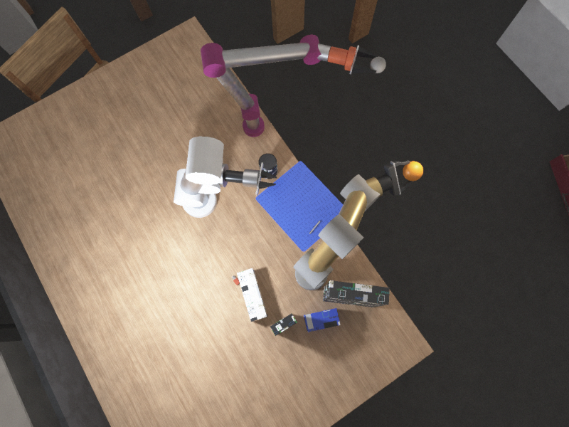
Camera distance of the spot at (323,233) in feet? 4.1 ft
From this vantage point, how far off is the box at pixel (321,319) in feet? 4.9 ft
Which is the far one, the can at pixel (269,164) or the spot at (347,283)? the can at pixel (269,164)
